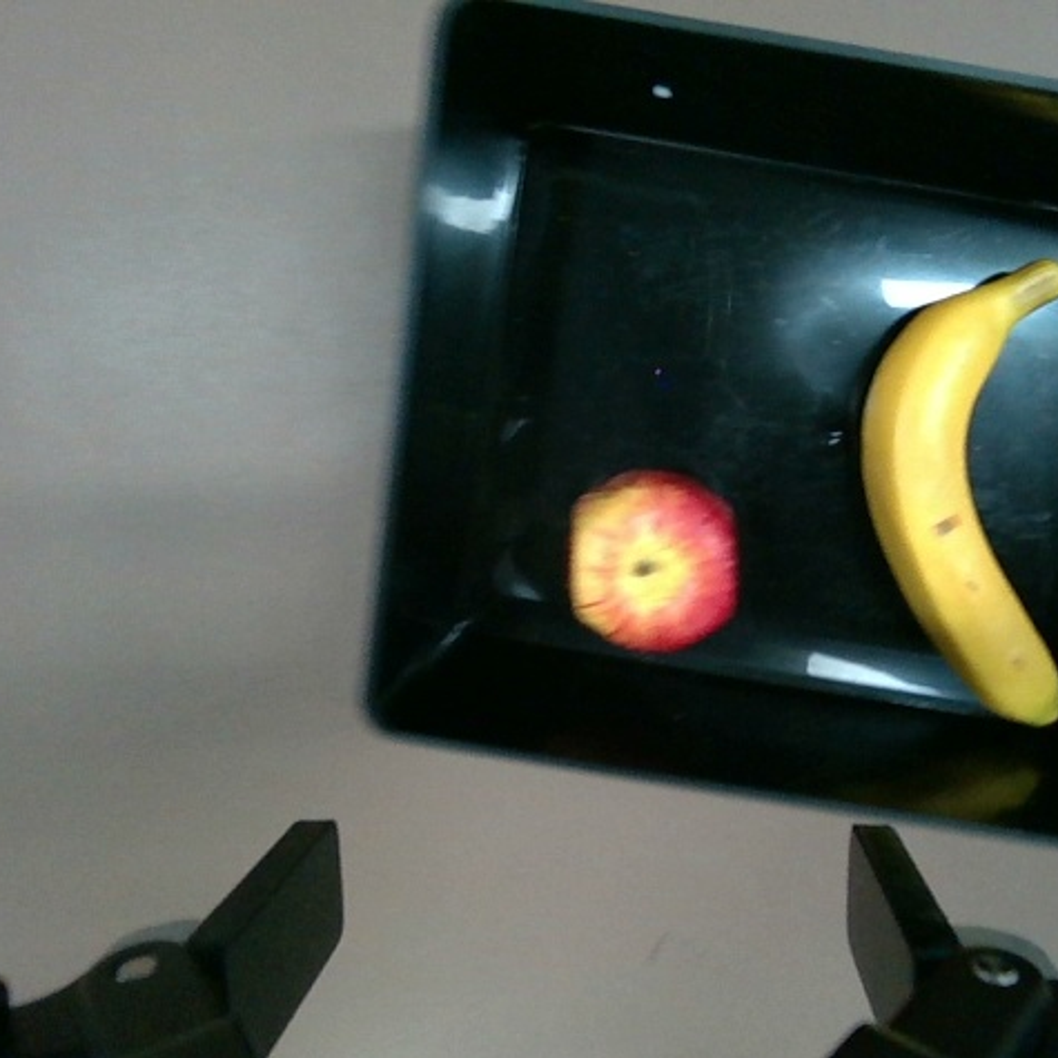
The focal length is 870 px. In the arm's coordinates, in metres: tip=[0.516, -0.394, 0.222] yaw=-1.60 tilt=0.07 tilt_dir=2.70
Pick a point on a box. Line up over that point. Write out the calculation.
Box: pixel (451, 404)
Where the gripper would land: (633, 644)
Offset right in the image ≈ -0.067 m
Offset up in the image ≈ 0.089 m
Image right, in the arm's axes = (cos(yaw), sin(yaw)) = (cos(-1.60), sin(-1.60)) = (-0.029, -1.000)
Image up, in the arm's axes = (-sin(yaw), cos(yaw)) = (1.000, -0.029)
Move = offset right × image right + offset up × image up = -0.067 × (-0.029, -1.000) + 0.089 × (1.000, -0.029) = (0.091, 0.064) m
Target = tip + move = (0.516, -0.394) + (0.091, 0.064) = (0.607, -0.330) m
Length of the move = √(0.091² + 0.064²) = 0.111 m
Lined up before the move (within 0.02 m)? 0.111 ≥ 0.02, so no
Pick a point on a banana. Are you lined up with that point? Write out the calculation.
Banana: pixel (945, 524)
Where the gripper would land: (633, 644)
Offset right in the image ≈ 0.120 m
Offset up in the image ≈ 0.040 m
Image right, in the arm's axes = (cos(yaw), sin(yaw)) = (cos(-1.60), sin(-1.60)) = (-0.029, -1.000)
Image up, in the arm's axes = (-sin(yaw), cos(yaw)) = (1.000, -0.029)
Move = offset right × image right + offset up × image up = 0.120 × (-0.029, -1.000) + 0.040 × (1.000, -0.029) = (0.037, -0.121) m
Target = tip + move = (0.516, -0.394) + (0.037, -0.121) = (0.553, -0.515) m
Length of the move = √(0.037² + (-0.121)²) = 0.127 m
Lined up (within 0.02 m)? 0.127 ≥ 0.02, so no
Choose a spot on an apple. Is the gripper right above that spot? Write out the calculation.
Apple: pixel (651, 557)
Where the gripper would land: (633, 644)
Offset right in the image ≈ 0.007 m
Offset up in the image ≈ 0.032 m
Image right, in the arm's axes = (cos(yaw), sin(yaw)) = (cos(-1.60), sin(-1.60)) = (-0.029, -1.000)
Image up, in the arm's axes = (-sin(yaw), cos(yaw)) = (1.000, -0.029)
Move = offset right × image right + offset up × image up = 0.007 × (-0.029, -1.000) + 0.032 × (1.000, -0.029) = (0.032, -0.008) m
Target = tip + move = (0.516, -0.394) + (0.032, -0.008) = (0.548, -0.402) m
Length of the move = √(0.032² + (-0.008)²) = 0.033 m
Lined up (within 0.02 m)? 0.033 ≥ 0.02, so no
